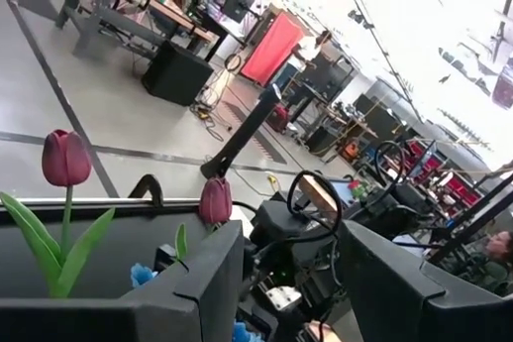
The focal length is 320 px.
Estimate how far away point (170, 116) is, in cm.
361.9
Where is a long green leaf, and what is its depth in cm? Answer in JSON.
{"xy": [88, 241], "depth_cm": 29.6}
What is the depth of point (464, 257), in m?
2.12
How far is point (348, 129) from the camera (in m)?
5.57
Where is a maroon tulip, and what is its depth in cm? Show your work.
Position in the image: (66, 163)
Edges: (66, 132), (66, 186)
Apparent size = 186 - 132 = 54 px
Actual size ≈ 4.6 cm
Depth = focal length * actual size / apparent size = 320 * 4.6 / 54 = 27.3 cm
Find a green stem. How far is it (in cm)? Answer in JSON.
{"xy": [66, 229], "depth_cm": 29.7}
